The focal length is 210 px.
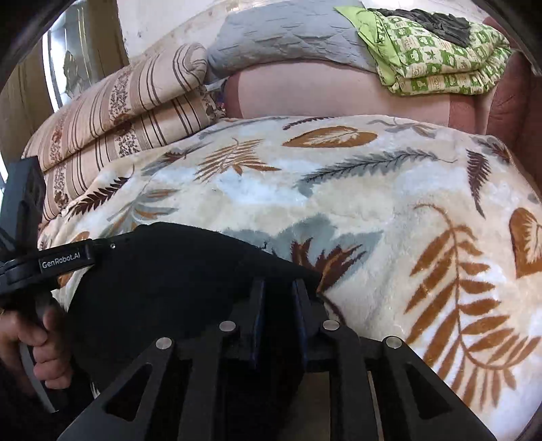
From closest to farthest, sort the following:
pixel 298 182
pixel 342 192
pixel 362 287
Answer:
pixel 362 287 → pixel 342 192 → pixel 298 182

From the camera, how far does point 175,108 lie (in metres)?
0.43

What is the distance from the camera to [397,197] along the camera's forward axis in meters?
0.18

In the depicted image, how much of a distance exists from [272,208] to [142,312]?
152 millimetres

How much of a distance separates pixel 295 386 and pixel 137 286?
12.9 cm

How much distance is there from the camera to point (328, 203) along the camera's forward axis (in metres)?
0.20

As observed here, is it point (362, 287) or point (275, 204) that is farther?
point (275, 204)

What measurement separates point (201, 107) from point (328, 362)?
596 mm

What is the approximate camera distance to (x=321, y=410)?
3.10 inches

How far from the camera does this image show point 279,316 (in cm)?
10.9

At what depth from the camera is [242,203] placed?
0.727ft

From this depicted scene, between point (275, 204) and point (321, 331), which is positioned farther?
point (275, 204)

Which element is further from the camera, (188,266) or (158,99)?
(158,99)

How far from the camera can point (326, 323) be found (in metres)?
0.08

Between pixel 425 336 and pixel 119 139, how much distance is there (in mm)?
667

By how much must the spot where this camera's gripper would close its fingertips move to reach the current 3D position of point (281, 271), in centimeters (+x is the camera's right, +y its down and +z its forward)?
(0.2, -1.3, -0.1)

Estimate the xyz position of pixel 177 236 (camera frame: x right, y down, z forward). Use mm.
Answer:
(-79, 3, 154)

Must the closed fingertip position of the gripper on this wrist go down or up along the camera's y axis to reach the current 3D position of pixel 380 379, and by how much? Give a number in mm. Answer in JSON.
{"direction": "down", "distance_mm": 18}

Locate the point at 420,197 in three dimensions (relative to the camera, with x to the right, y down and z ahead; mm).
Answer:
(130, -32, 153)

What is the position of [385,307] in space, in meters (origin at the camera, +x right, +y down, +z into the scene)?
(0.067, 0.045, 0.110)

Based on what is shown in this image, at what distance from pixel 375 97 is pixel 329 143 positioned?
27.2 cm

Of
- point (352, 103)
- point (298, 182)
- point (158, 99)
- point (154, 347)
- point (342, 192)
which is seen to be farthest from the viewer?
point (352, 103)

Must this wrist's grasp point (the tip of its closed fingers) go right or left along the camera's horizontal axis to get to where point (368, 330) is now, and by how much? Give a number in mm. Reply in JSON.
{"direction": "right", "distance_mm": 54}

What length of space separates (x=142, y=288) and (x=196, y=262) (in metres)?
0.05

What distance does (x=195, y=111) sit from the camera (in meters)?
0.46

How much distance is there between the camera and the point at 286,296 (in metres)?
0.12

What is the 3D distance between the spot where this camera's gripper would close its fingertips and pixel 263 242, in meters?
0.06
